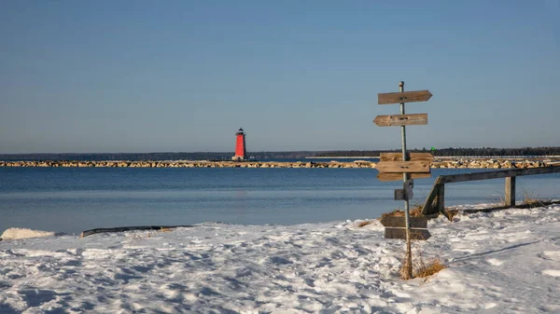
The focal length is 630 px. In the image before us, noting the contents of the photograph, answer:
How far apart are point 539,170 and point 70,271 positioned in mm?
11722

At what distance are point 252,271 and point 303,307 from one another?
6.33ft

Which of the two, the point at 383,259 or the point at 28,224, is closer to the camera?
the point at 383,259

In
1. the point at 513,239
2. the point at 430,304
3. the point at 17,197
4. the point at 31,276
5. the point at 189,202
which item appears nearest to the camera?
the point at 430,304

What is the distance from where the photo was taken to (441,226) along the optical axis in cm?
1262

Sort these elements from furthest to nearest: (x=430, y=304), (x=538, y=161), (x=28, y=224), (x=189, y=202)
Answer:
(x=538, y=161), (x=189, y=202), (x=28, y=224), (x=430, y=304)

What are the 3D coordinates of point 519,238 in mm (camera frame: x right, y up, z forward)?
(4019, -1363, 10508)

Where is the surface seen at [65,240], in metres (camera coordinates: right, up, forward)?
(-4.36, -1.71, 12.73)

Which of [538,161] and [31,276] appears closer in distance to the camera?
[31,276]

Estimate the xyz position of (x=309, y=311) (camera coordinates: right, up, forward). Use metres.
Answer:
(0.33, -1.74, 7.02)

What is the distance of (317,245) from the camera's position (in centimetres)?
1102

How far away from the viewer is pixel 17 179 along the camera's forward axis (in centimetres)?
7112

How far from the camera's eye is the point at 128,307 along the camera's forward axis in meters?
7.03

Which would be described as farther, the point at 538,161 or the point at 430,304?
the point at 538,161

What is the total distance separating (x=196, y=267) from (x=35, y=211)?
887 inches

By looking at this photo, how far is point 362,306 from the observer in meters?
7.17

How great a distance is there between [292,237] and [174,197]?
2637 centimetres

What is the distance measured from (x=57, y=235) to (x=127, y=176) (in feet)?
206

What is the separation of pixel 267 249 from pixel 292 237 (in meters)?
1.44

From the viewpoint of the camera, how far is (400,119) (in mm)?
8961

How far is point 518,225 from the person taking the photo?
39.4ft

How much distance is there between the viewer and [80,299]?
286 inches

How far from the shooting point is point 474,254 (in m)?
9.49
